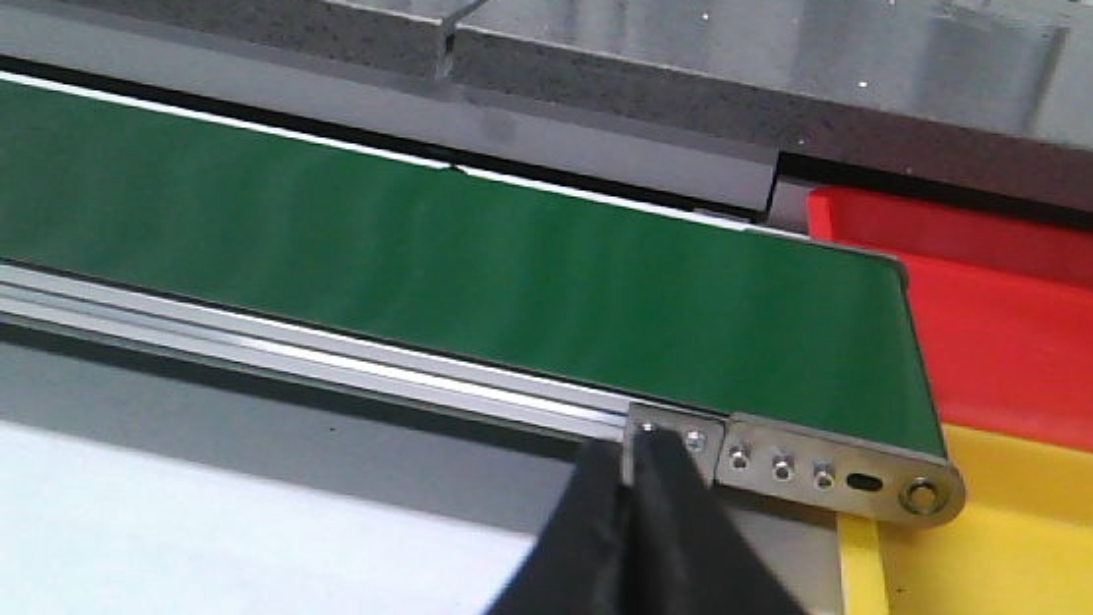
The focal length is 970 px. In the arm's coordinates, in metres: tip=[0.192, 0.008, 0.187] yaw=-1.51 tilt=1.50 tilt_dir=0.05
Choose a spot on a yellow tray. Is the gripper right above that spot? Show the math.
Yellow tray: pixel (1074, 582)
Going straight down, the gripper lands: below the image
Error right in the image: about 0.194 m
Error up in the image: about 0.195 m
Image right, in the arm's axes = (cos(yaw), sin(yaw)) = (cos(-1.51), sin(-1.51)) = (0.061, -0.998)
Image up, in the arm's axes = (-sin(yaw), cos(yaw)) = (0.998, 0.061)
Move = error right * image right + error up * image up = 0.194 * (0.061, -0.998) + 0.195 * (0.998, 0.061) = (0.206, -0.182) m
Target = tip + move = (0.192, 0.008) + (0.206, -0.182) = (0.398, -0.174) m
Length of the move = sqrt(0.206^2 + (-0.182)^2) = 0.275 m
Lined up (within 0.02 m)? 0.275 >= 0.02, so no
